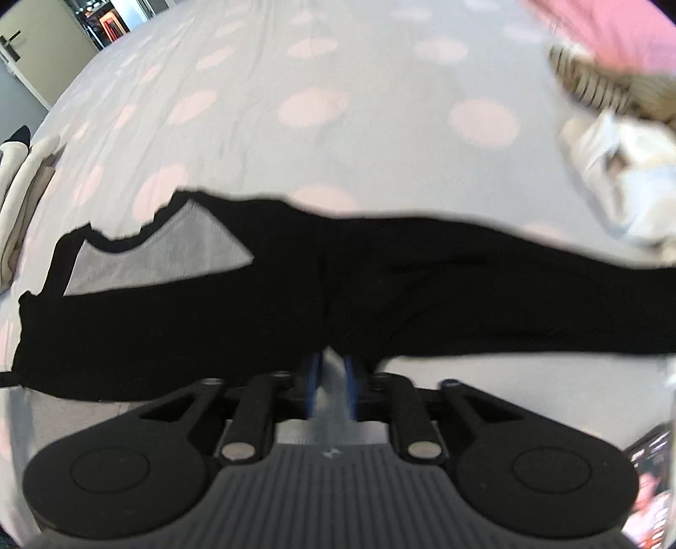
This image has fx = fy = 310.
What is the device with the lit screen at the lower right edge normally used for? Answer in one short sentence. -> It looks like a phone, which is used for calling, messaging and viewing things on its screen.
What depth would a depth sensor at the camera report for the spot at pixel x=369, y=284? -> approximately 192 mm
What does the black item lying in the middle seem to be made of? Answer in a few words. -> Soft black fabric
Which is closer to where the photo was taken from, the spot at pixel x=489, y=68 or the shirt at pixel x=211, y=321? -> the shirt at pixel x=211, y=321
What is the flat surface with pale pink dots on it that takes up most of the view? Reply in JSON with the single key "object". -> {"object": "bed"}
